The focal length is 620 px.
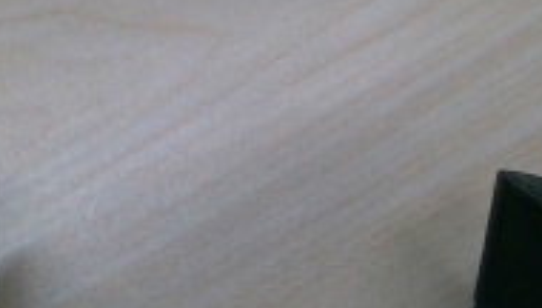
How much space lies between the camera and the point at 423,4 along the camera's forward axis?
141mm

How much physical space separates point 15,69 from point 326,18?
0.066 meters

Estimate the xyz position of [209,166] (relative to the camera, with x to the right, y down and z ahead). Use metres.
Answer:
(-0.012, 0.002, 0.115)

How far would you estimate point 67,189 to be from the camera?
0.109 metres

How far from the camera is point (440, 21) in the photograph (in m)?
0.139

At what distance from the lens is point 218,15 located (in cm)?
13.3

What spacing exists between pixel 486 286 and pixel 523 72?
0.168 feet

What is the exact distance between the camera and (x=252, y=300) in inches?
4.09

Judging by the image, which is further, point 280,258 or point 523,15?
point 523,15

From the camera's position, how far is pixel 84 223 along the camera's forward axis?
0.349 ft

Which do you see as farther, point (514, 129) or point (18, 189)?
point (514, 129)

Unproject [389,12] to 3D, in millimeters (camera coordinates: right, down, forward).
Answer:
(25, -30, 139)

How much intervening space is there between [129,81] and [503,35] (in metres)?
0.079

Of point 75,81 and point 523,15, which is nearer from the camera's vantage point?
point 75,81

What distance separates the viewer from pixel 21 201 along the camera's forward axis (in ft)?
0.350

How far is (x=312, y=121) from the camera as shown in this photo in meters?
0.123

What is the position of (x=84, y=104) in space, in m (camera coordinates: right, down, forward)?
(-0.037, -0.010, 0.118)

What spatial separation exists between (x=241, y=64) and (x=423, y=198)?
4.4cm

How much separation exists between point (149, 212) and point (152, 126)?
0.059 feet

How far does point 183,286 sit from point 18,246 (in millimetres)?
30

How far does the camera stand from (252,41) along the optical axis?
13.1cm
